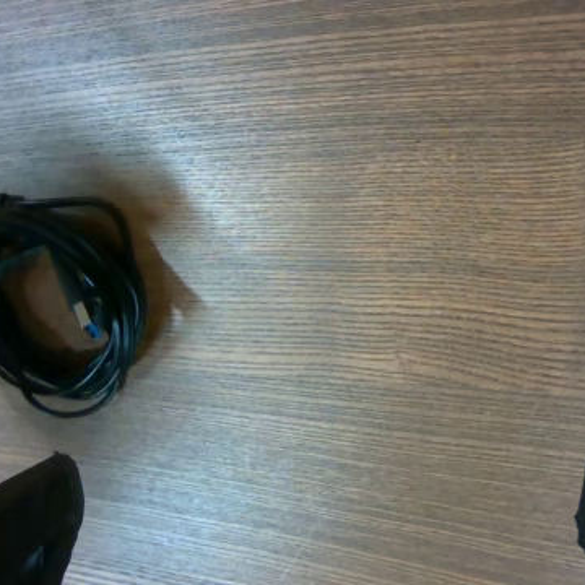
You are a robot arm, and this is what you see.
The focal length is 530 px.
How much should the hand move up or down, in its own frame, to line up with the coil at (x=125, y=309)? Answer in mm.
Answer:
40 mm down
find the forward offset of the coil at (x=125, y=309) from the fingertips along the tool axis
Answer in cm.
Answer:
about 15.1 cm
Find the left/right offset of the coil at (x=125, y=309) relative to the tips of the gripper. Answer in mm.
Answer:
102 mm left
